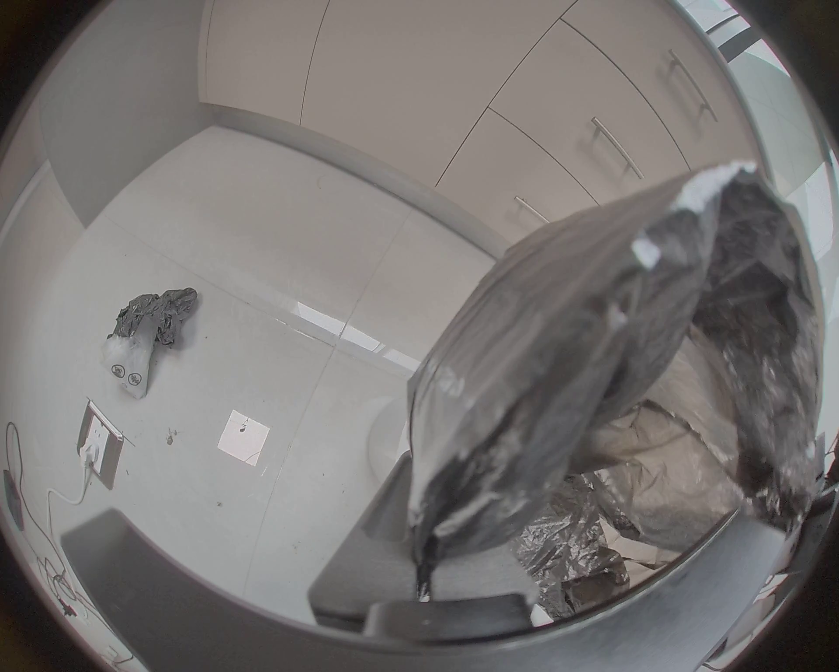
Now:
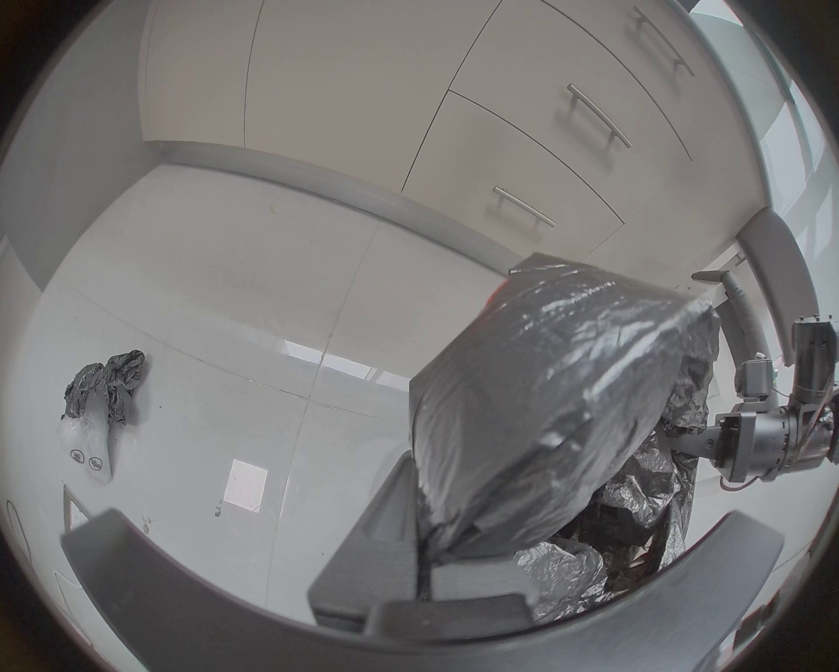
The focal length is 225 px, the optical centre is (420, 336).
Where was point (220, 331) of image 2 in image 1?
[266, 283]
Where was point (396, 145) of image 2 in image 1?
[436, 147]
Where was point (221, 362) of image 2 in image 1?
[264, 308]
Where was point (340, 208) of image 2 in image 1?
[378, 192]
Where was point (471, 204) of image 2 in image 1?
[493, 208]
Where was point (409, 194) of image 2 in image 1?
[441, 190]
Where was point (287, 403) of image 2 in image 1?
[315, 348]
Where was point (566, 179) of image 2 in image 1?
[581, 198]
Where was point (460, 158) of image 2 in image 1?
[490, 167]
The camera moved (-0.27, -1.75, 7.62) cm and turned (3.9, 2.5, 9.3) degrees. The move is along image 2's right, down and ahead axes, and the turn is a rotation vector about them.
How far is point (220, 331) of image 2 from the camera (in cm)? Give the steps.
In image 1: (266, 283)
Lens distortion: too large to triangulate
Depth ≈ 27.7 cm
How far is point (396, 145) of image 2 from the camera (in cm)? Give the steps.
In image 1: (436, 147)
Lens distortion: too large to triangulate
Depth ≈ 33.3 cm
